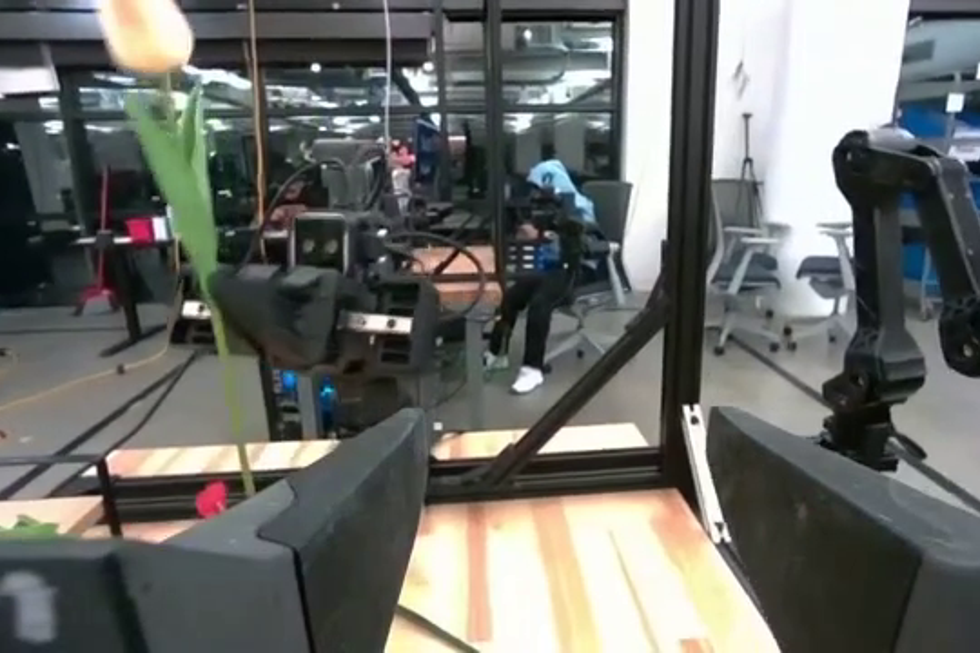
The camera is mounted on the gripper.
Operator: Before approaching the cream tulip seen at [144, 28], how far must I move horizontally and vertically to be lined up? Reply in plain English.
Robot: That's 0.174 m to the left and 0.093 m up.
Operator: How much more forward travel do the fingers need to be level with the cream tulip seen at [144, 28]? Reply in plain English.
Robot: Roughly 0.185 m.
